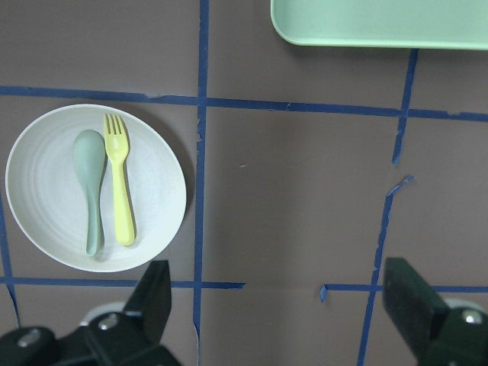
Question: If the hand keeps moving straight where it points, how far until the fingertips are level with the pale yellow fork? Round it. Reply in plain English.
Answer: That'd be 25 cm.

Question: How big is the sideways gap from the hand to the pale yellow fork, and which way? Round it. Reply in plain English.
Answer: About 17 cm to the left, I think.

